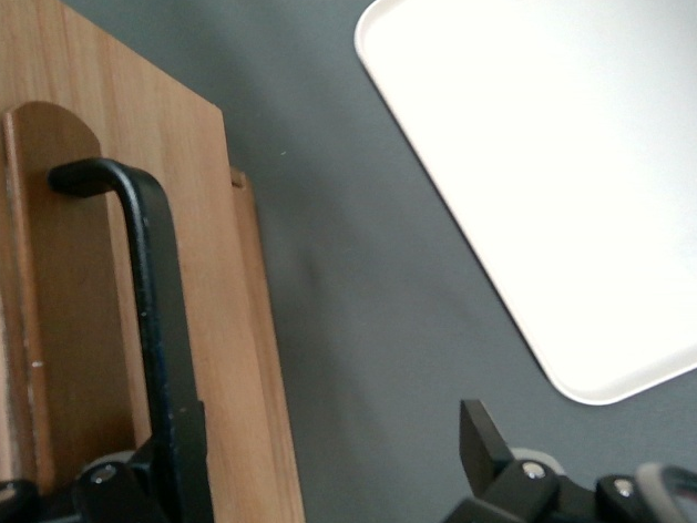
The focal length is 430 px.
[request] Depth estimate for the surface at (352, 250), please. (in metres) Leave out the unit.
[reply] 0.398
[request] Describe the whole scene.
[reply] A light wooden object with a curved black handle is on the left, and a flat white item with rounded corners is at the upper right. Both are seen against a plain grey surface. Dark gripper parts with silver screws show along the bottom edge.
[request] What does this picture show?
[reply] It shows a close view of a wooden object with a black handle beside a white, round-cornered item on a grey surface, with parts of a black gripper at the bottom.
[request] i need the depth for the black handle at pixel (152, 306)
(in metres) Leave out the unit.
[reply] 0.120
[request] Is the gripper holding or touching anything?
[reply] The gripper doesn't appear to be holding anything, though its left part overlaps the black handle in view, so contact there is hard to judge.
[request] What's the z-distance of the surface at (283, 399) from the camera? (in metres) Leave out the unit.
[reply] 0.412
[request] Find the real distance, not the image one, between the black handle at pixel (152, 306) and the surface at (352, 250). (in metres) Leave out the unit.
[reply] 0.285
